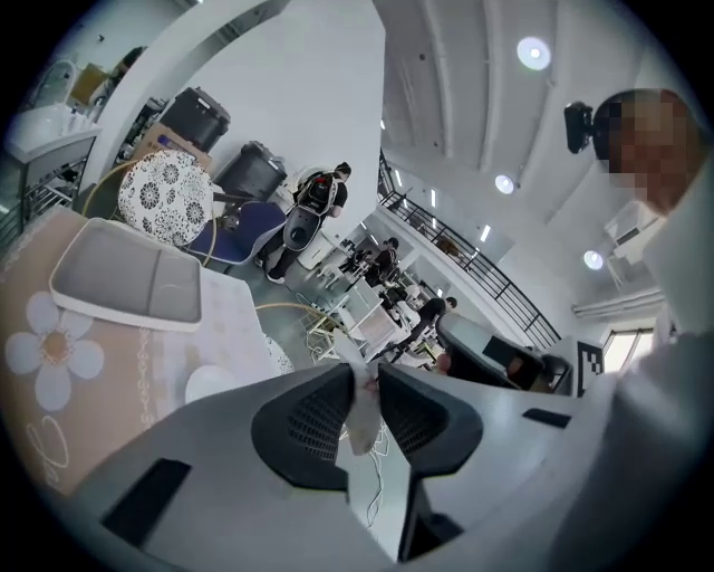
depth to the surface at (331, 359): 1.63 metres
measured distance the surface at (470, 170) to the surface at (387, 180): 3.12 metres
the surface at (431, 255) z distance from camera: 4.88 metres
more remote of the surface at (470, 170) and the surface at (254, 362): The surface at (470, 170)
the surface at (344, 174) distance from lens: 1.67 metres
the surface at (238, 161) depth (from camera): 1.22 metres
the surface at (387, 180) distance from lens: 5.64 metres
